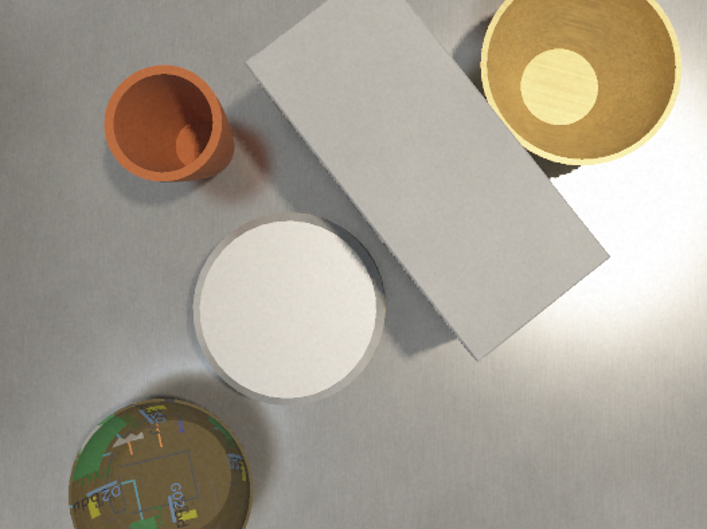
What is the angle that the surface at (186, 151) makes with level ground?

1°.

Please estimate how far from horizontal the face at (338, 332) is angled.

0°.

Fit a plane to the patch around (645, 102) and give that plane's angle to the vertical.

26°.

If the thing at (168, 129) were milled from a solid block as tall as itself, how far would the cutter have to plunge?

2.4 inches.

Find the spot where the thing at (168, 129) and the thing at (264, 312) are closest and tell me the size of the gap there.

1.1 inches.

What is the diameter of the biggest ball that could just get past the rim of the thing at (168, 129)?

1.6 inches.

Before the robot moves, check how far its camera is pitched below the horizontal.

87°.

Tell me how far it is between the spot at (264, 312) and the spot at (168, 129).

3.9 inches.

